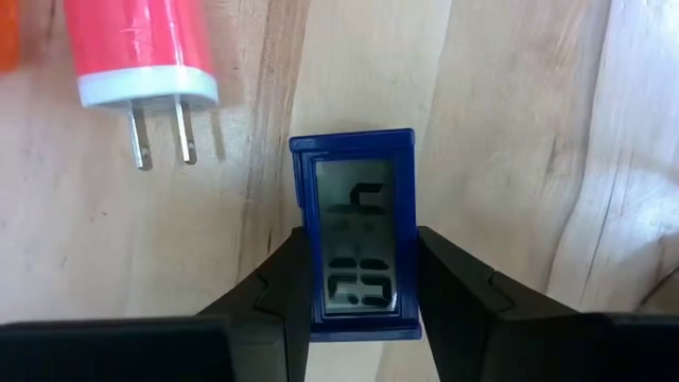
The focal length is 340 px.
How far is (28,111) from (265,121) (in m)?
0.08

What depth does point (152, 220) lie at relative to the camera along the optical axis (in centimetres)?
12.3

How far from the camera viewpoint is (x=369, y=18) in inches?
4.58

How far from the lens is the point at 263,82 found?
118mm

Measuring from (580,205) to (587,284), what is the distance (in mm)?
33

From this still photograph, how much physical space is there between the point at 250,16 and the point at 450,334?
0.364 ft

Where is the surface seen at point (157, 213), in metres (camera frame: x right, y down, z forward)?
(-0.064, 0.009, 0.122)

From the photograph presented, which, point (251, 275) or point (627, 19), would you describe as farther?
point (627, 19)

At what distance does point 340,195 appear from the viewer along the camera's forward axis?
10.4 cm

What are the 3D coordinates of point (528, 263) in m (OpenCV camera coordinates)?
(0.074, 0.030, 0.133)

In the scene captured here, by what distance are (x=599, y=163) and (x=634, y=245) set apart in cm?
3.7

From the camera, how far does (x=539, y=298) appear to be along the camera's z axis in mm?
63

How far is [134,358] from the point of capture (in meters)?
0.04

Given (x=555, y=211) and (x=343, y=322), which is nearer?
(x=343, y=322)

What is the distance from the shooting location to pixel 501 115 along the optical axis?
0.12m

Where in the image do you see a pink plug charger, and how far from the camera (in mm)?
(139, 53), 85 mm

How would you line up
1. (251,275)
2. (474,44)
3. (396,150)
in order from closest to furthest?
1. (251,275)
2. (396,150)
3. (474,44)

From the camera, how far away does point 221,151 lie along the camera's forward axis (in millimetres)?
120

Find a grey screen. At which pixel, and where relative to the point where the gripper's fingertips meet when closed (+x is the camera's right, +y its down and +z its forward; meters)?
[359, 229], offset (-0.004, -0.006, -0.005)
